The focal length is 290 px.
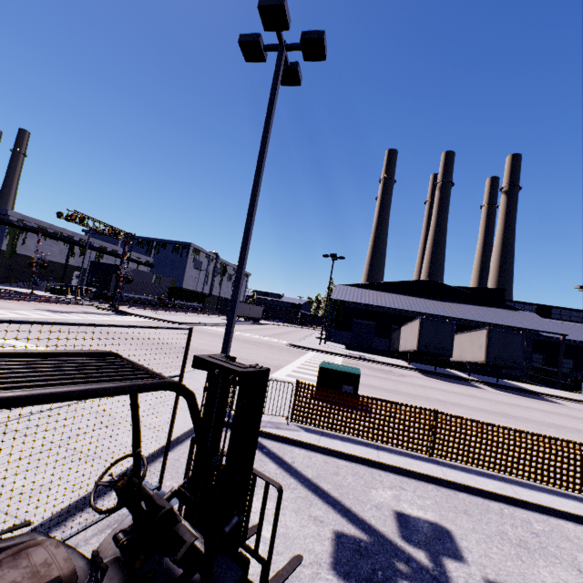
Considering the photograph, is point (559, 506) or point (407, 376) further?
point (407, 376)

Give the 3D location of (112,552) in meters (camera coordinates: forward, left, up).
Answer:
(2.25, 1.38, -2.01)

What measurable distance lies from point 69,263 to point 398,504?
62836 millimetres

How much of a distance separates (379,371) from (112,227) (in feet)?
98.9

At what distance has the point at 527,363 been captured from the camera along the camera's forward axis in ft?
115

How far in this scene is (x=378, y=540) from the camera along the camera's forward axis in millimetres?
3807

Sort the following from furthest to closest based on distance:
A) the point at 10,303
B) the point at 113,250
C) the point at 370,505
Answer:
the point at 113,250, the point at 10,303, the point at 370,505

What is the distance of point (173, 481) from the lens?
4297 mm

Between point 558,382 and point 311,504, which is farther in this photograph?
point 558,382

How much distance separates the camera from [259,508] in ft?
13.2

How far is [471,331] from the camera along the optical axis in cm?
2569

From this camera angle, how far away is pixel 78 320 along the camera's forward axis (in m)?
20.6

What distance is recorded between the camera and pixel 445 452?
6383mm

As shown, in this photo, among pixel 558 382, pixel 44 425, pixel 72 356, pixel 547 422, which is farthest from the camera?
pixel 558 382

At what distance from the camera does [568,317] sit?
42625mm

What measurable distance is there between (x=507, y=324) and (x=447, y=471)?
31885mm

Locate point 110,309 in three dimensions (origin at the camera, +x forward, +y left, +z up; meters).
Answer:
(31.64, 19.63, -1.93)

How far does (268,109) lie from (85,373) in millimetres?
8355

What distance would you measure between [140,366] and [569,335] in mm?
48754

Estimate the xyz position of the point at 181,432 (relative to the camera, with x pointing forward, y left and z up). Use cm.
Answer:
(559, 210, -270)

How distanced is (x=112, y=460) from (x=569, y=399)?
100 feet

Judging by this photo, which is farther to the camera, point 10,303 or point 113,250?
point 113,250

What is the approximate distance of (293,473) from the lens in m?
5.09
